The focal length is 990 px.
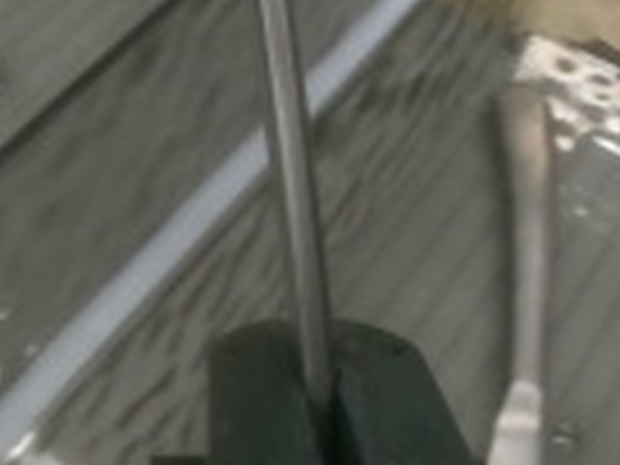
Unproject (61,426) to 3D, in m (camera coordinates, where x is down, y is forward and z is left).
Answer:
(0.033, 0.163, 0.042)

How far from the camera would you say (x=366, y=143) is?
24.3cm

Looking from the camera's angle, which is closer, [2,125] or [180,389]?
[180,389]

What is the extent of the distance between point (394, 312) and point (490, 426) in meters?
0.040

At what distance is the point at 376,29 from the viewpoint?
1.093 feet

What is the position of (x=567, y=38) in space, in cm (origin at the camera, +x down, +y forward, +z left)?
(-6.1, 33.4, -8.1)

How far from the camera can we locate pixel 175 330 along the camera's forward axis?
0.621 ft

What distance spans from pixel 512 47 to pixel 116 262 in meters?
0.149

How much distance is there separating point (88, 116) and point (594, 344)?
0.479 ft

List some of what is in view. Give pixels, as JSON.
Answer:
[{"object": "thin metal utensil", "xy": [271, 61]}]

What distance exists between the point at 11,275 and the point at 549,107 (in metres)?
0.174

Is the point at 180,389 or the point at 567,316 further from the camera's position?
the point at 567,316

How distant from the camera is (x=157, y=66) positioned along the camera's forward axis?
0.227 m

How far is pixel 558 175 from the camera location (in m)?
0.301

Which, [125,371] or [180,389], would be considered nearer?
[125,371]

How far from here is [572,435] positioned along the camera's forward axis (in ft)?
0.830

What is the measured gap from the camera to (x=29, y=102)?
0.298 metres

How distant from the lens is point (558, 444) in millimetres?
251
